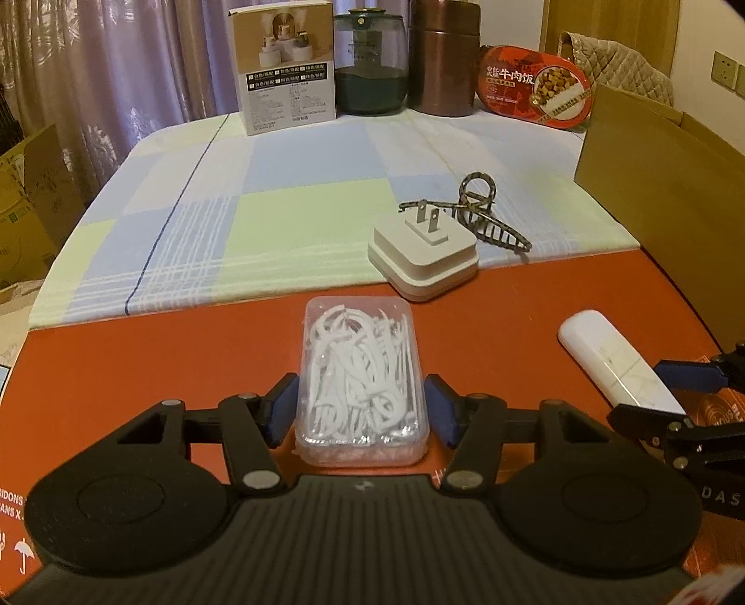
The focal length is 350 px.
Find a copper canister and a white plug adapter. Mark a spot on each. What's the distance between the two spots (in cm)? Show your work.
Copper canister: pixel (443, 34), depth ≈ 38.4 cm
White plug adapter: pixel (425, 252), depth ≈ 21.2 cm
Difference in the image plane ≈ 35.4 cm
Depth difference = 38.4 - 21.2 = 17.2 cm
Distance = sqrt(difference in the image plane^2 + depth difference^2) = sqrt(35.4^2 + 17.2^2) = 39.4 cm
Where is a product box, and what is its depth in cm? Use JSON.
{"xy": [283, 43], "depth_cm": 34.6}
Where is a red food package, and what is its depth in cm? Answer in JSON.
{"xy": [521, 83], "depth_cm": 44.9}
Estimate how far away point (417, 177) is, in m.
0.331
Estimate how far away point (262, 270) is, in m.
0.241
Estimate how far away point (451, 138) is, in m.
0.407
